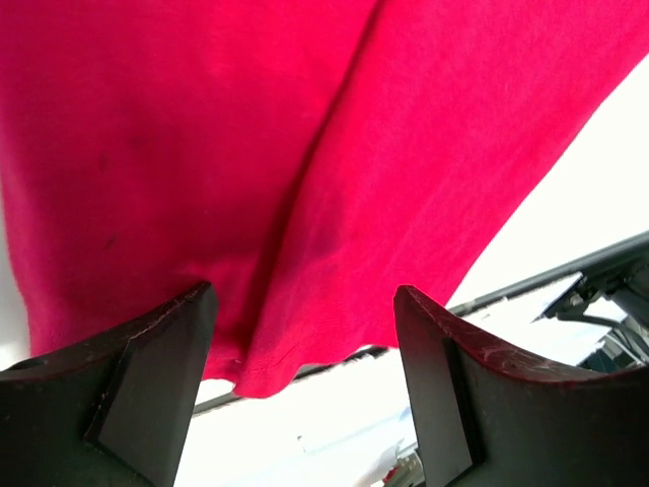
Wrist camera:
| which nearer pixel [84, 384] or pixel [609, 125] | pixel [84, 384] |
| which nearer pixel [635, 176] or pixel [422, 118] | pixel [422, 118] |
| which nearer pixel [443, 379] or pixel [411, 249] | pixel [443, 379] |
